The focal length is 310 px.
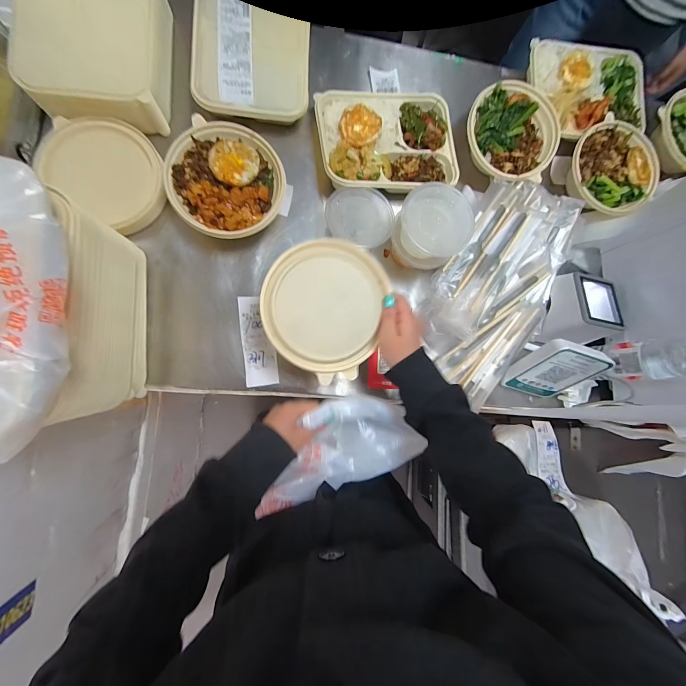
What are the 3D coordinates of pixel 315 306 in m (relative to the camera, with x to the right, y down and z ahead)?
(-0.038, -0.050, 0.426)

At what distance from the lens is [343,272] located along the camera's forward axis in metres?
0.415

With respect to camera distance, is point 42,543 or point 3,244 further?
point 42,543

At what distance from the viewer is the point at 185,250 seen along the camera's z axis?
0.519 meters

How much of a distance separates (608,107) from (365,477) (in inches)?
33.12

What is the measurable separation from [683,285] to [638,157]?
1.008 feet

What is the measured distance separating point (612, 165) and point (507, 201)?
22.8 centimetres

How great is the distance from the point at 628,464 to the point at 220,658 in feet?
2.727

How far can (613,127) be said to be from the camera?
1.938 ft

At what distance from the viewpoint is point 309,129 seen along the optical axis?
1.850 ft

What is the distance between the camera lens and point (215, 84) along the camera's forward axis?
505mm

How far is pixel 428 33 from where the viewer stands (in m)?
1.418

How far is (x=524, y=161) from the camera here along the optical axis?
559 mm

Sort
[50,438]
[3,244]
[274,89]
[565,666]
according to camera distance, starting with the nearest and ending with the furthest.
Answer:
[565,666], [3,244], [50,438], [274,89]

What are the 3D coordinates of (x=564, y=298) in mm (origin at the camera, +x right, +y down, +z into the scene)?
(387, -78, 539)

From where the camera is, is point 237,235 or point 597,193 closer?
point 237,235

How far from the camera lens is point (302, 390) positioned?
0.542 meters

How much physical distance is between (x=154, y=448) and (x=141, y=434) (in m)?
0.086

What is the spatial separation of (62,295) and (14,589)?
44.2 centimetres

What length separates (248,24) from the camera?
51.8 cm

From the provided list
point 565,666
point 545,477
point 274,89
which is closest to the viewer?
point 565,666

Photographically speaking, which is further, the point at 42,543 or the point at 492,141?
the point at 492,141

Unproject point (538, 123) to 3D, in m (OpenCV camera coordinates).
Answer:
(0.368, -0.413, 0.580)
